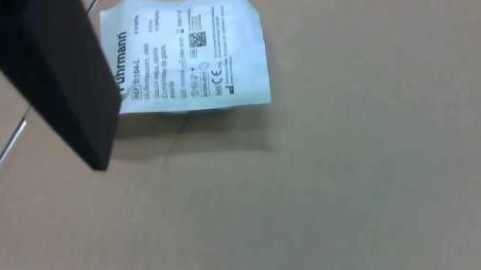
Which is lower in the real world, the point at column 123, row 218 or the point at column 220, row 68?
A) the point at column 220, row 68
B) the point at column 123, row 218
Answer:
B
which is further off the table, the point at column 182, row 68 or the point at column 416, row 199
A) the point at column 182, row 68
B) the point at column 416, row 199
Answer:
A
